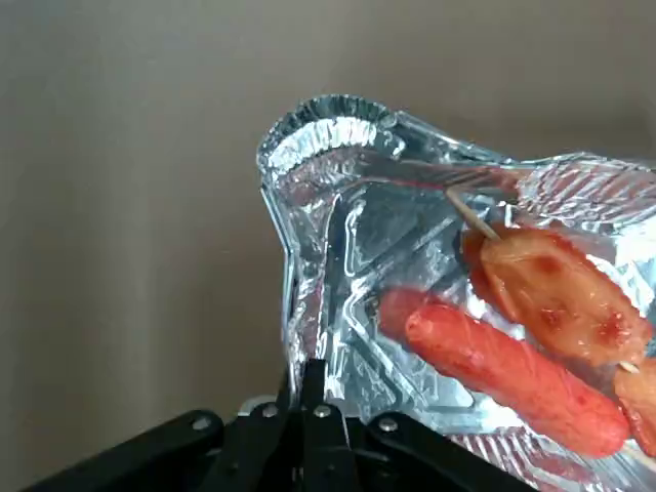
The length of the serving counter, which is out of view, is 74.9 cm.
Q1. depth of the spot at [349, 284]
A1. Around 159 millimeters.

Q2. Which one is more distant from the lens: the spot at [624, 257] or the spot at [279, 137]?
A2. The spot at [624, 257].

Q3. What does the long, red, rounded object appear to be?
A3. It appears to be a sausage.

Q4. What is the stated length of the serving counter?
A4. The stated length of the serving counter is 74.9 cm.

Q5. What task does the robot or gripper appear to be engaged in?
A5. Handling a tray of food

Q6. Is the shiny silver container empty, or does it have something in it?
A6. It has something in it

